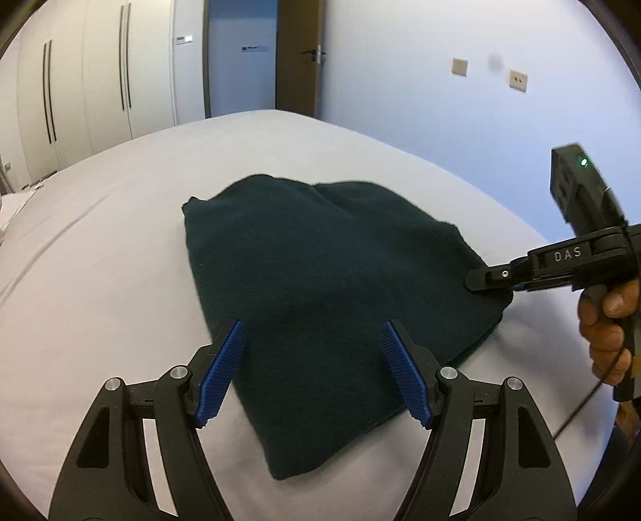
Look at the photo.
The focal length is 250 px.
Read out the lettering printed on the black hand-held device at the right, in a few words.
The letters "DAS"
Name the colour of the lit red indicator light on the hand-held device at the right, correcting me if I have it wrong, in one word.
Green
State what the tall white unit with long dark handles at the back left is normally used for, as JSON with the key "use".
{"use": "storing clothes and other belongings"}
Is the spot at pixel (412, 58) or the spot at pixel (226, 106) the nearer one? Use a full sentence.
In the comparison between the spot at pixel (412, 58) and the spot at pixel (226, 106), the closer to the camera is the spot at pixel (412, 58).
